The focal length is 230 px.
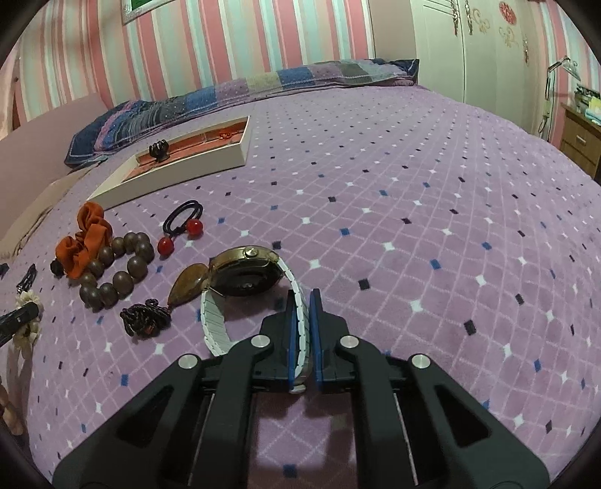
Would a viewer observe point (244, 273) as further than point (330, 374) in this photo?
Yes

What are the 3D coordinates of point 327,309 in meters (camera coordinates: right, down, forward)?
(0.016, 0.040, 0.129)

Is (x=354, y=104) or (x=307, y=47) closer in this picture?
(x=354, y=104)

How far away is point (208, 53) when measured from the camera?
1.213 metres

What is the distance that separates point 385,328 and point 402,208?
117 millimetres

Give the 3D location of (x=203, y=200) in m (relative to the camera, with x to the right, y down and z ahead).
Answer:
(-0.114, -0.045, 0.255)

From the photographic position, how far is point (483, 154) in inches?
10.61

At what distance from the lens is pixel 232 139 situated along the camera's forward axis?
0.457m

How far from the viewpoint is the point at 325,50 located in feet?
4.350

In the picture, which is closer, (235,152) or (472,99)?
(235,152)

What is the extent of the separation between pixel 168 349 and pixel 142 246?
10.6cm

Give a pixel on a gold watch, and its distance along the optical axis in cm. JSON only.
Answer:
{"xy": [246, 273], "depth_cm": 12.5}

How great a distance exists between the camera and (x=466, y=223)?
0.529 feet

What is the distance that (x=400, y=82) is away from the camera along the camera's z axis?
3.316 ft

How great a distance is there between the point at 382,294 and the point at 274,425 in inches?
3.73

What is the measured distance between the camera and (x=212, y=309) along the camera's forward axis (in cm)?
12.6

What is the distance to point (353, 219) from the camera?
18.7cm

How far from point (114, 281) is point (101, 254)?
0.070m
